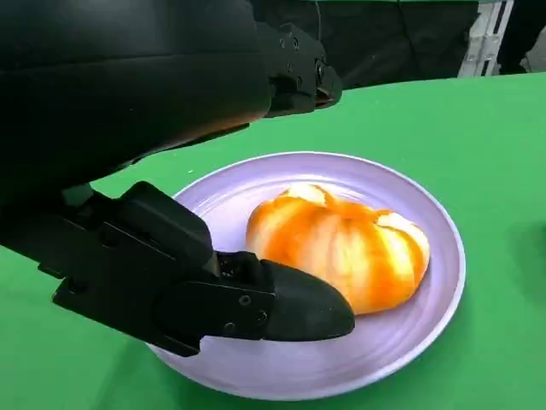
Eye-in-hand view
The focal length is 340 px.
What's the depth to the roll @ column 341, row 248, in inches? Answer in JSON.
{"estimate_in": 6.9}
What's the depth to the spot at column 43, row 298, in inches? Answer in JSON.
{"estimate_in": 8.7}
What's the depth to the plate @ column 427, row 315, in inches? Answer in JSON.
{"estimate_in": 6.8}
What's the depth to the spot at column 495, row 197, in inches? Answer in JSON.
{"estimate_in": 10.2}
